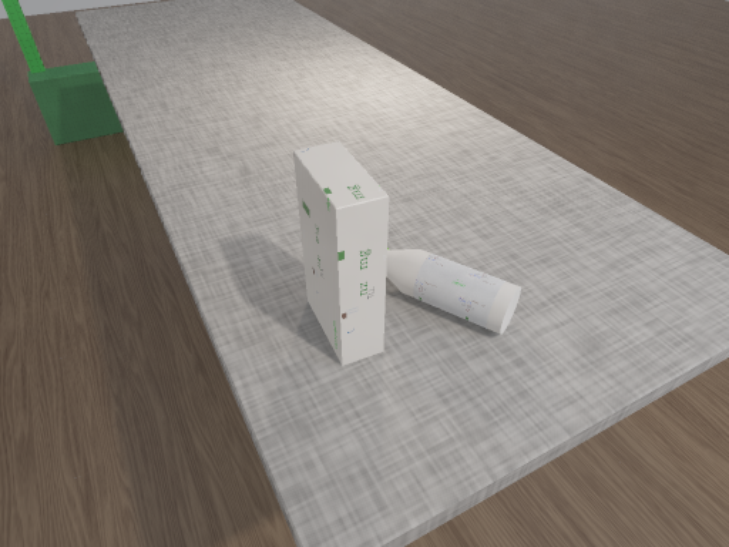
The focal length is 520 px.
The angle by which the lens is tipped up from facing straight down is 49 deg.
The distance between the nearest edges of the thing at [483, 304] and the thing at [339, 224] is 3.0 centimetres.
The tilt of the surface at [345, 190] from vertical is 90 deg.
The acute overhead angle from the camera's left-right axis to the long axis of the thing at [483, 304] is 33 deg.
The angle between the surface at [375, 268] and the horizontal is 90 deg.
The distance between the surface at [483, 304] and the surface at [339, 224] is 19.4 centimetres.
